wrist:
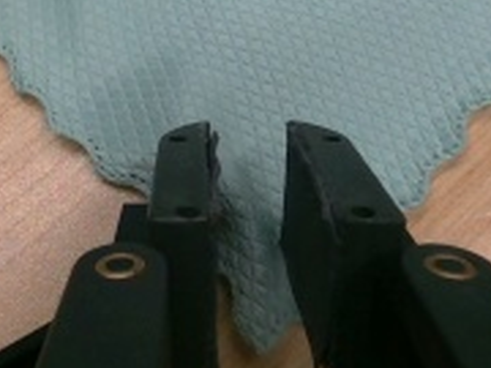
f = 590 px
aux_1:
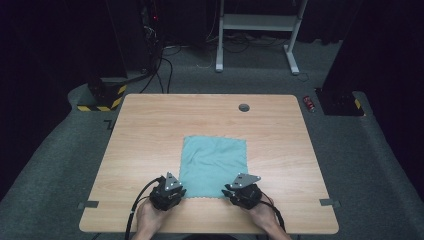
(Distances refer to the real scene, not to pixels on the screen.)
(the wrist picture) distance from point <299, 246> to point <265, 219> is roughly 15 mm
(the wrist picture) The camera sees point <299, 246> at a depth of 87 mm.
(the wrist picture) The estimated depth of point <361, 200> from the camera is 74 mm.
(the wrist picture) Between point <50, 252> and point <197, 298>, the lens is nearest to point <197, 298>.
